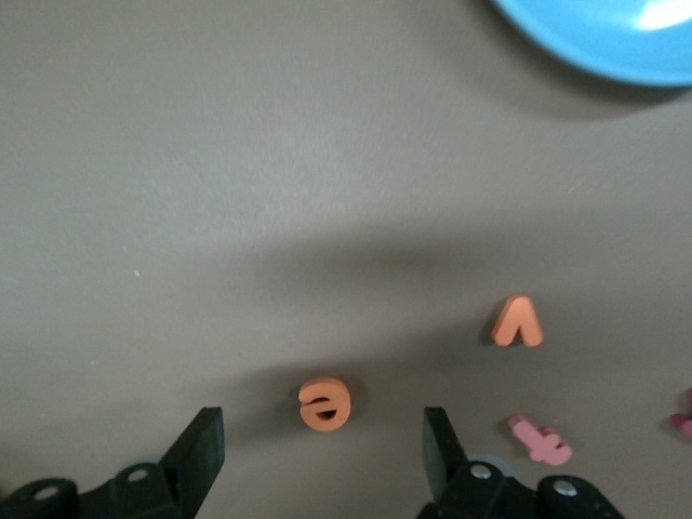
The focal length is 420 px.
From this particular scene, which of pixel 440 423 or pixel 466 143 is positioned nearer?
pixel 440 423

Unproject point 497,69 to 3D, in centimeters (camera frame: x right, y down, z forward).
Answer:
(7.0, -9.1, 19.6)

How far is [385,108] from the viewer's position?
0.646 ft

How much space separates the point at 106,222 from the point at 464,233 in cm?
17.4

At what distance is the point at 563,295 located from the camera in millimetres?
208

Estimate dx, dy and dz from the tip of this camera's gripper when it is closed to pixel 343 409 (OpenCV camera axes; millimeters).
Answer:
(7, 9, 42)

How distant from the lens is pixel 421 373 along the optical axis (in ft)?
0.695

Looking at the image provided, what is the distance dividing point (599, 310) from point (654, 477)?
0.096 metres

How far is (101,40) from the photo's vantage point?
192mm

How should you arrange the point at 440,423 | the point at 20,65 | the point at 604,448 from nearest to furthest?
the point at 440,423 < the point at 20,65 < the point at 604,448

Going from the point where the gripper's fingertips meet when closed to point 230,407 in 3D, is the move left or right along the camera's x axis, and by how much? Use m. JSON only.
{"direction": "left", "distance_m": 0.050}

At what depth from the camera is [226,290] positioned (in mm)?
206

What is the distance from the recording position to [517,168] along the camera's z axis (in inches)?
7.90

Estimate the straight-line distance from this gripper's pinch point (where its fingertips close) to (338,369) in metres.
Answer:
0.048

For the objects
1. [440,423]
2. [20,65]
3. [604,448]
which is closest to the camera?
[440,423]

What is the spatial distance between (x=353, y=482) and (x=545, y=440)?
10.0cm

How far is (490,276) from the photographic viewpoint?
206mm

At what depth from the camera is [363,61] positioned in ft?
0.638

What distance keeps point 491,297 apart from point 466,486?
11.8 cm

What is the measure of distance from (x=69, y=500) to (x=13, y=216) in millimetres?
160

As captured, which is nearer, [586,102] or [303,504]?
[586,102]

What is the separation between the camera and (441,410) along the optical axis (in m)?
0.151

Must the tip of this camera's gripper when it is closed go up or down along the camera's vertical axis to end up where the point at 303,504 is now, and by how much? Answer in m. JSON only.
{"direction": "down", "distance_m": 0.064}

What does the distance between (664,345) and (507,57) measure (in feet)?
0.537

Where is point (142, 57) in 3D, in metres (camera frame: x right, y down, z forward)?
(-0.096, -0.096, 0.193)

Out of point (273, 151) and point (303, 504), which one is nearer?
point (273, 151)

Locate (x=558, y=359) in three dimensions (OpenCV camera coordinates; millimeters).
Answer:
(106, 48, 212)
